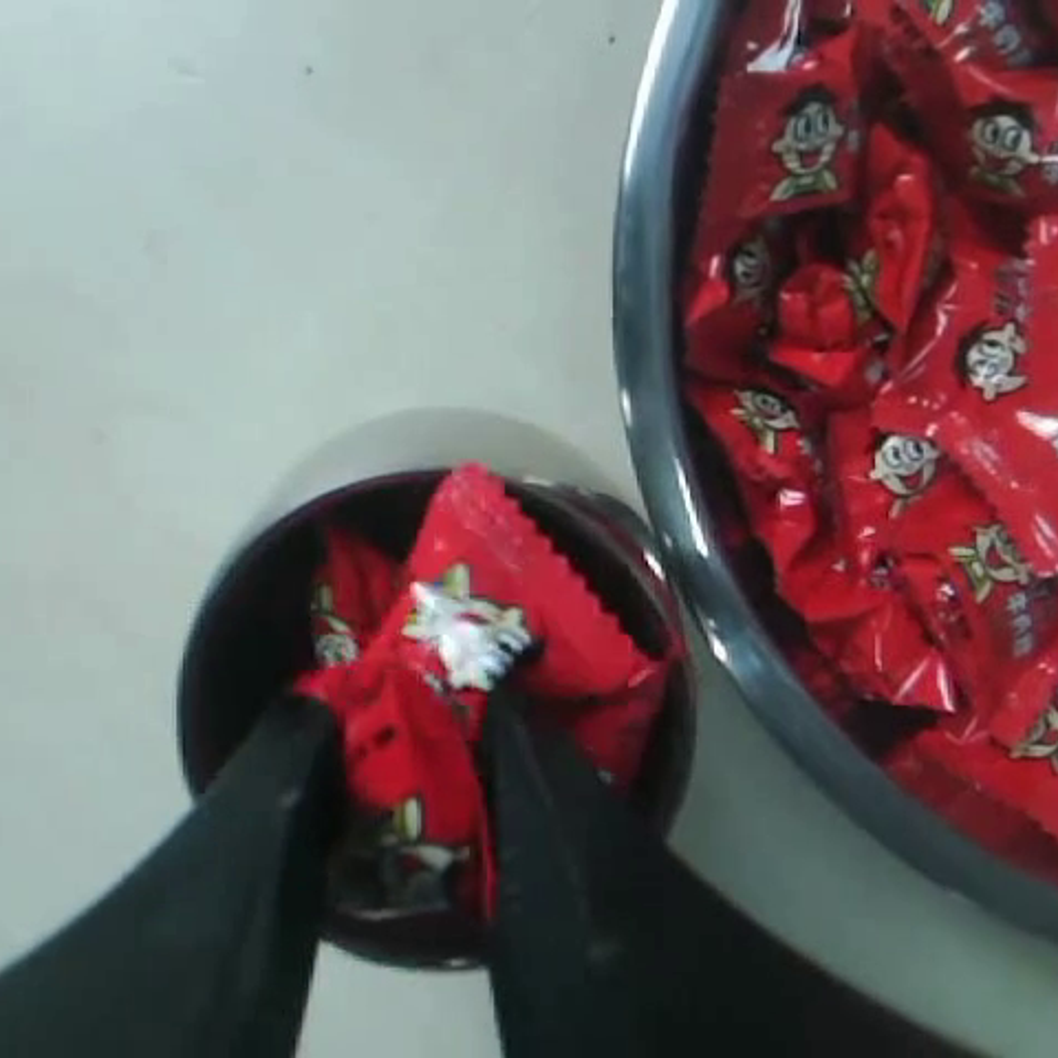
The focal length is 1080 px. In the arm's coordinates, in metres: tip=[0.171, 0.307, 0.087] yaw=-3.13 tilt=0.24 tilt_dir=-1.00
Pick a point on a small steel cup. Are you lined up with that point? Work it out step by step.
Small steel cup: pixel (212, 660)
Spot straight below the gripper: (408, 772)
Error right in the image: about -0.029 m
Error up in the image: about 0.003 m
Image right, in the arm's axes = (cos(yaw), sin(yaw)) = (cos(-3.13), sin(-3.13)) = (-1.000, -0.012)
Image up, in the arm's axes = (-sin(yaw), cos(yaw)) = (0.012, -1.000)
Move = error right * image right + error up * image up = -0.029 * (-1.000, -0.012) + 0.003 * (0.012, -1.000) = (0.029, -0.003) m
Target = tip + move = (0.171, 0.307) + (0.029, -0.003) = (0.200, 0.304) m
Length of the move = sqrt(0.029^2 + (-0.003)^2) = 0.029 m
Lined up (within 0.02 m)? 0.029 >= 0.02, so no
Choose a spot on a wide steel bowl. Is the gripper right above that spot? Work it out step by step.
Wide steel bowl: pixel (653, 463)
Spot straight below the gripper: (408, 772)
Error right in the image: about 0.032 m
Error up in the image: about 0.028 m
Image right, in the arm's axes = (cos(yaw), sin(yaw)) = (cos(-3.13), sin(-3.13)) = (-1.000, -0.012)
Image up, in the arm's axes = (-sin(yaw), cos(yaw)) = (0.012, -1.000)
Move = error right * image right + error up * image up = 0.032 * (-1.000, -0.012) + 0.028 * (0.012, -1.000) = (-0.032, -0.028) m
Target = tip + move = (0.171, 0.307) + (-0.032, -0.028) = (0.139, 0.279) m
Length of the move = sqrt((-0.032)^2 + (-0.028)^2) = 0.043 m
Lined up (within 0.02 m)? 0.043 >= 0.02, so no
